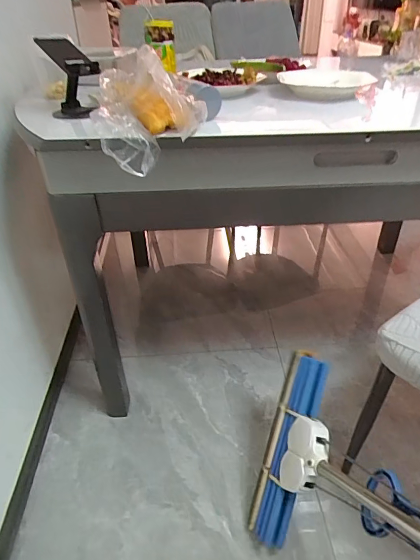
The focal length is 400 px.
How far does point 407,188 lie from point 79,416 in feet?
3.067

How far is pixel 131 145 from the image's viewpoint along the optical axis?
1.964 ft

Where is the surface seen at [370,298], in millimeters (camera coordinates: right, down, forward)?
(617, 73, 1529)

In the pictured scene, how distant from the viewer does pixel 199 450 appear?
0.974 m

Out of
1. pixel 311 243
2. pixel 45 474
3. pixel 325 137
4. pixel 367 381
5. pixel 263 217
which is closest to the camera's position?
pixel 325 137

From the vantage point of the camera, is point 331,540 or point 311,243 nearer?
point 331,540

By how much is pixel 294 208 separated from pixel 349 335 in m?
0.687

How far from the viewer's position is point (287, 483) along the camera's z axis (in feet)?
2.459

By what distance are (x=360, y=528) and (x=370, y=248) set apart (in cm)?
133.8

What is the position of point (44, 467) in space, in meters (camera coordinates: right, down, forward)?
(-0.391, 0.442, 0.944)

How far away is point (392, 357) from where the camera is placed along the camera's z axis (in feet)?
2.160

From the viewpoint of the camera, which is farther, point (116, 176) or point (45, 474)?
point (45, 474)

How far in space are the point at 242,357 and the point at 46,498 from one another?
0.615 meters

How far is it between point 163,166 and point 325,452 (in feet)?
1.902

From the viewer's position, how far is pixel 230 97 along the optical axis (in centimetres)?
80.8

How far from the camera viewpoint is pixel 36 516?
84.9 centimetres

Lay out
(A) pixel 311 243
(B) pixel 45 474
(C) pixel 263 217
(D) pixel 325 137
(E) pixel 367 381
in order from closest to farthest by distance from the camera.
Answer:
1. (D) pixel 325 137
2. (C) pixel 263 217
3. (B) pixel 45 474
4. (E) pixel 367 381
5. (A) pixel 311 243

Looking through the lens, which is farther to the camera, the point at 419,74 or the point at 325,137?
the point at 419,74

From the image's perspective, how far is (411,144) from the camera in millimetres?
657

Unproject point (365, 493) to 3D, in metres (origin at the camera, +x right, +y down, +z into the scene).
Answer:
(0.245, 0.337, 0.624)

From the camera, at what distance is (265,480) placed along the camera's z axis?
2.663ft

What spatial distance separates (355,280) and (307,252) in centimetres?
30.4

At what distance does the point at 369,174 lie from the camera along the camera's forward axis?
2.317 ft
